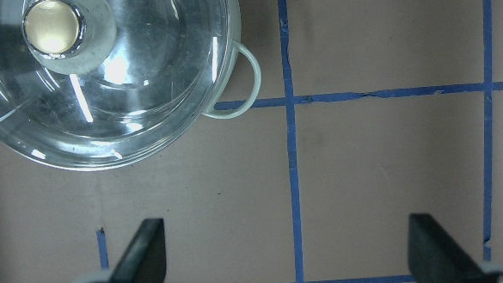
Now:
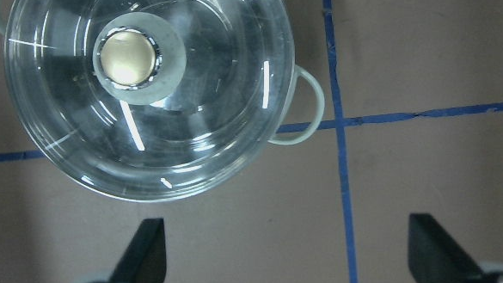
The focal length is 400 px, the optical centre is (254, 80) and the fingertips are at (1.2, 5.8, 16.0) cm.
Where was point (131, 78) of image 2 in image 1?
[56, 47]
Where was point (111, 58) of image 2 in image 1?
[35, 27]
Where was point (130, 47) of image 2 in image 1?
[54, 16]
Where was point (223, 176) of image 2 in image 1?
[158, 147]
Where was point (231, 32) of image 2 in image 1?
[175, 6]
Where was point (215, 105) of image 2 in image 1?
[161, 79]
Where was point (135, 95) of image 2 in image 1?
[64, 64]
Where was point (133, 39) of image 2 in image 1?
[58, 8]
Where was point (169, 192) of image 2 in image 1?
[112, 160]
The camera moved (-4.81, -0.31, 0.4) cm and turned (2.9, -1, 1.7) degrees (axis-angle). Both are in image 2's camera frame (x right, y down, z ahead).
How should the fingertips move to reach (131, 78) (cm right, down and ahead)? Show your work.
In image 1: (56, 47)
Lens distortion: small
Without the rotation = (56, 47) rotated by (-2.9, 1, -1.7) degrees = (65, 73)
Parallax in x = 65 − 131 = -66 px
Pixels from centre = 65 − 254 = -189 px
Depth = (focal length × move right − pixels from centre × move ahead) / parallax = (400 × (-4.81) − (-189) × 0.4) / (-66) = (-1924 − (-75.6)) / (-66) = -1848.4 / (-66) = 28.0 cm
Right of the camera = (x − centre x) × depth / focal length = (131 − 254) × 28.0 / 400 = -8.6 cm
Down from the camera = (y − centre y) × depth / focal length = (78 − 80) × 28.0 / 400 = -0.1 cm
Offset = (right, down, depth) − fingertips = (-8.6, -0.1, 28.0) − (1.2, 5.8, 16.0) = (-9.8, -5.9, 12.0) cm
Between the fingers? no
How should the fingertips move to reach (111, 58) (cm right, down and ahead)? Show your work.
In image 1: (35, 27)
Lens distortion: small
Without the rotation = (35, 27) rotated by (-2.9, 1, -1.7) degrees = (44, 54)
Parallax in x = 44 − 111 = -67 px
Pixels from centre = 44 − 254 = -210 px
Depth = (focal length × move right − pixels from centre × move ahead) / parallax = (400 × (-4.81) − (-210) × 0.4) / (-67) = (-1924 − (-84)) / (-67) = -1840 / (-67) = 27.5 cm
Right of the camera = (x − centre x) × depth / focal length = (111 − 254) × 27.5 / 400 = -9.8 cm
Down from the camera = (y − centre y) × depth / focal length = (58 − 80) × 27.5 / 400 = -1.5 cm
Offset = (right, down, depth) − fingertips = (-9.8, -1.5, 27.5) − (1.2, 5.8, 16.0) = (-11.0, -7.3, 11.5) cm
Between the fingers? no
